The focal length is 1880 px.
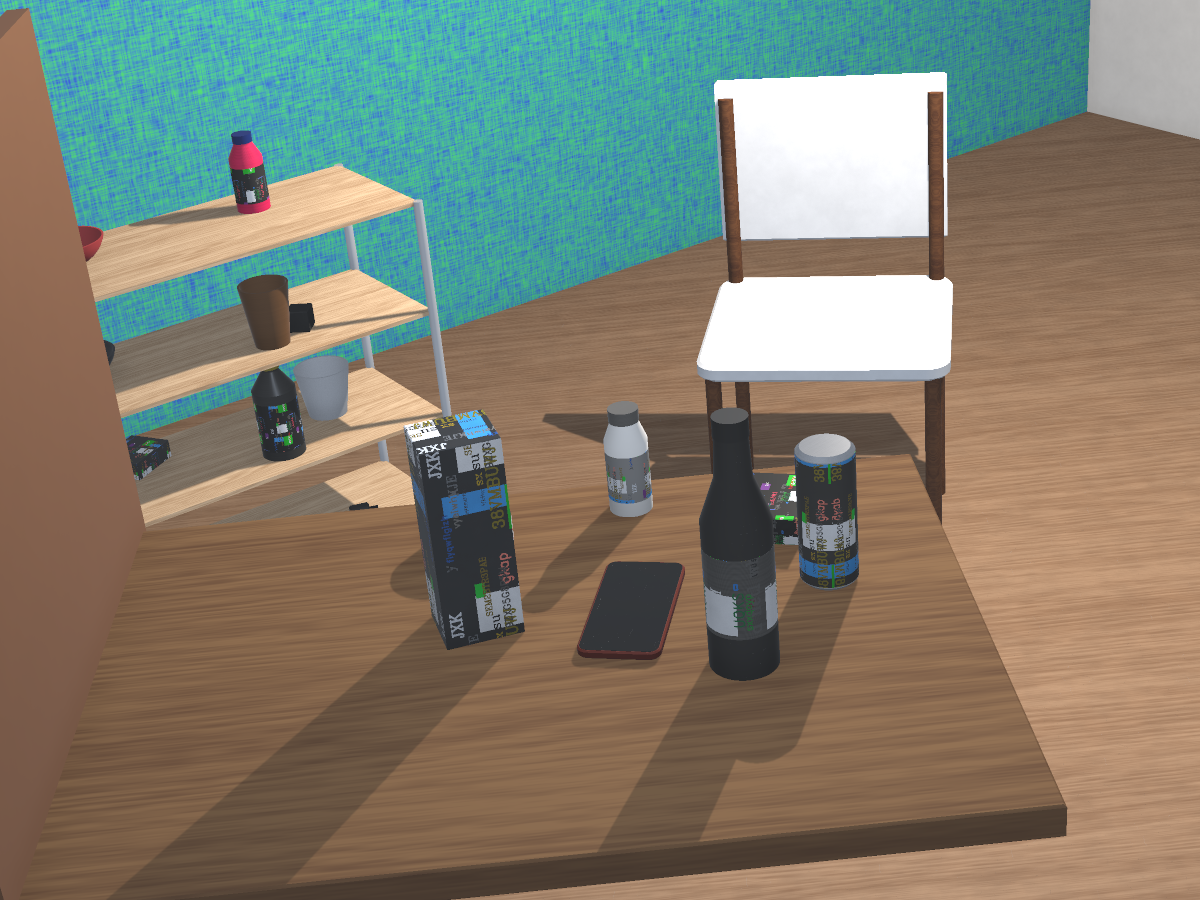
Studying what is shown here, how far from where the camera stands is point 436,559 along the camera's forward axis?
160.5cm

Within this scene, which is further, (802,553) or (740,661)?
(802,553)

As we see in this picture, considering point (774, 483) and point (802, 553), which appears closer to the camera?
point (802, 553)

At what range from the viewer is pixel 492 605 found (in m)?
1.641

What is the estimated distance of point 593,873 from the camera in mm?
1390

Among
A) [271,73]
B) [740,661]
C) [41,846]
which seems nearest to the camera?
[41,846]

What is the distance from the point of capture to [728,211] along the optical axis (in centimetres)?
354.6

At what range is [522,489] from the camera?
3.920 meters

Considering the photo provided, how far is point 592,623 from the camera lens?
1.650 meters

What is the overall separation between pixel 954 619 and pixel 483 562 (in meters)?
0.408

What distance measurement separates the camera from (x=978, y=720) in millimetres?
1488

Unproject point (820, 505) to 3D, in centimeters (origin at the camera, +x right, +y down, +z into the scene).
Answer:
(19.2, 4.8, 163.8)

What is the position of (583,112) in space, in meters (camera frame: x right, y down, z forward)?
(-0.042, -0.850, 4.745)

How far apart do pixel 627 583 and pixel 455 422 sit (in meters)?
0.229

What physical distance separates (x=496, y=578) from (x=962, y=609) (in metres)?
0.405

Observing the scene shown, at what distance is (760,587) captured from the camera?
1529mm

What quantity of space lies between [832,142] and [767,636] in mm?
2059
